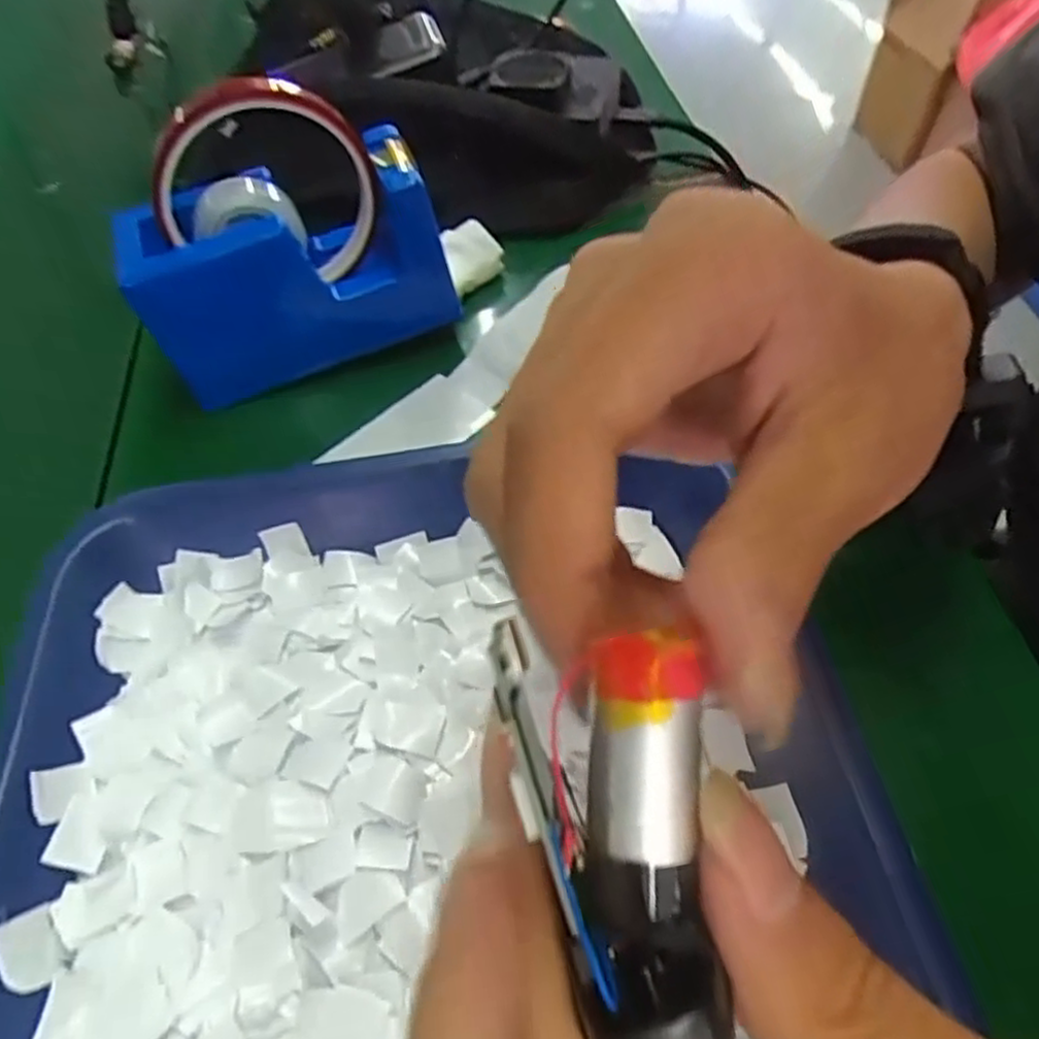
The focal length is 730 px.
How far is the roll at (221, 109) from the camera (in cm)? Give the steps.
Opposite edges: (151, 179), (376, 179)
Real size ≈ 9.1 cm
Size in the image = 376 − 151 = 225 px
Depth = focal length × real size / size in the image = 730 × 9.1 / 225 = 29.5 cm
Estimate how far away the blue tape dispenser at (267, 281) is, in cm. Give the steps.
Opposite edges: (138, 319), (436, 221)
Real size ≈ 14.1 cm
Size in the image = √((436 − 138)² + (319 − 221)²) = 314 px
Depth = focal length × real size / size in the image = 730 × 14.1 / 314 = 32.8 cm
